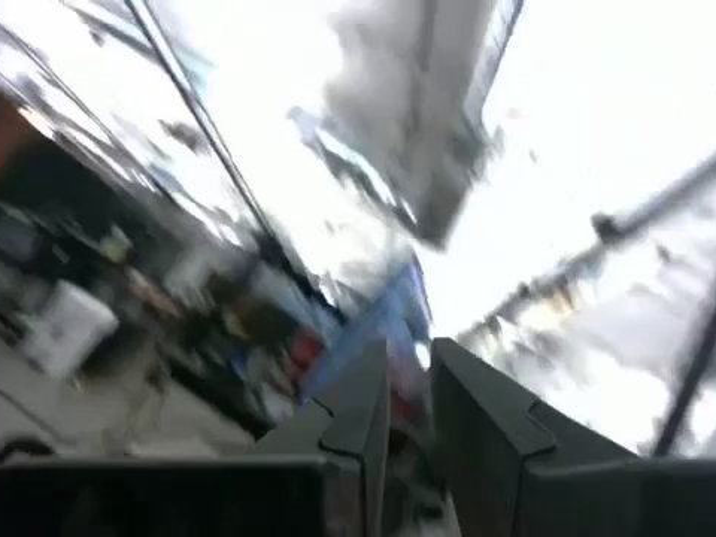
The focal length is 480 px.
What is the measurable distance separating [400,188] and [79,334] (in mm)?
2773

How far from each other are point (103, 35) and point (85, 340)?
253.3 cm

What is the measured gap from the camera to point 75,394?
11.685 feet

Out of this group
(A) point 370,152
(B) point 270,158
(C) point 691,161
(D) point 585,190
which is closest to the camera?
(C) point 691,161

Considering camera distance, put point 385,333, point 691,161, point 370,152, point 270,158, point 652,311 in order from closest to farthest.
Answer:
point 385,333 < point 691,161 < point 652,311 < point 370,152 < point 270,158

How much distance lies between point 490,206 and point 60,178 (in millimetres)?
4172

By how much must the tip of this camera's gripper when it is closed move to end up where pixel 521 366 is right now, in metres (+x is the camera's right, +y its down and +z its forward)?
(1.346, 0.792, 3.867)

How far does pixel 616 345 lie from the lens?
11.557 ft

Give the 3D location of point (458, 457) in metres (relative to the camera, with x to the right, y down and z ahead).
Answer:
(0.017, 0.033, 0.082)

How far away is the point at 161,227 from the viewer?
15.983 feet

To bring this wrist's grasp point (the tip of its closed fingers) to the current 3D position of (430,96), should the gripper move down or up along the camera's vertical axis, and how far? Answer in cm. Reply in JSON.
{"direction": "up", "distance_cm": 112.0}

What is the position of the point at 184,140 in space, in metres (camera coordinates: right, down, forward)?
(-1.607, -1.181, 4.507)

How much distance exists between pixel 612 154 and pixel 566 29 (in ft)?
2.357

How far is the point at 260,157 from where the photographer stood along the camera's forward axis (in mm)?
4452

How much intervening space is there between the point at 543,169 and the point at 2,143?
4925 mm

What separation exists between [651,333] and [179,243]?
4.197 m

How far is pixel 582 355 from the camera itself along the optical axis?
3781mm

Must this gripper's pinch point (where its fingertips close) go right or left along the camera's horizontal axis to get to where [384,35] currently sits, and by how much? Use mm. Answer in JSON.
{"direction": "right", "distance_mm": 146}

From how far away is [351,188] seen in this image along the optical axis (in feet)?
13.957

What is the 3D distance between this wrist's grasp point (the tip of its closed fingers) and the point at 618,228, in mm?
2392

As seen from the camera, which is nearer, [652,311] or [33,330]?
[652,311]

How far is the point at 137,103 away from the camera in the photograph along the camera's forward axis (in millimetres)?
4387

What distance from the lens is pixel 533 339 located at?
3907 mm

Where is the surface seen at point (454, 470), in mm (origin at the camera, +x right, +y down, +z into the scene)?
(17, 36, 86)

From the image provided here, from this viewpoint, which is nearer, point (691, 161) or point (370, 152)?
point (691, 161)

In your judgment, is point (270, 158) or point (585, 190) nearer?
point (585, 190)

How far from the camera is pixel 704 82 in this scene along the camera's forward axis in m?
1.923
